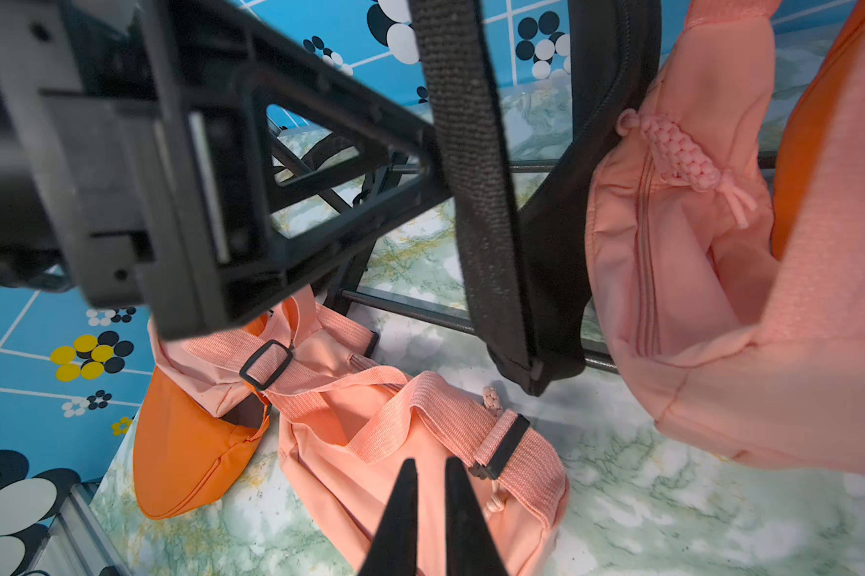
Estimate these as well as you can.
Quick sanity check: is the orange fabric near 807,126 closer than 520 millimeters to the end effector tips?
Yep.

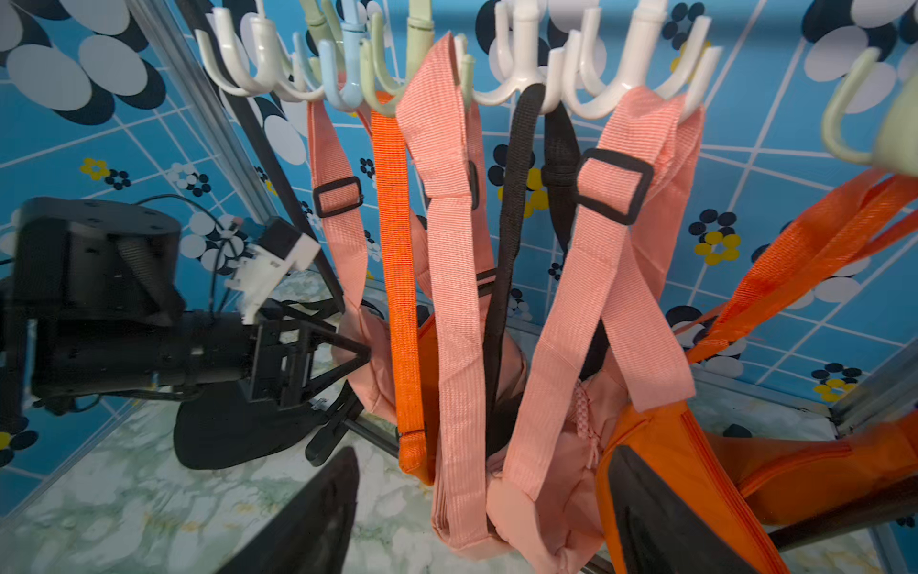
Quick sanity check: is the orange strap near 827,237 closer than 340 millimeters to the end effector tips?
Yep.

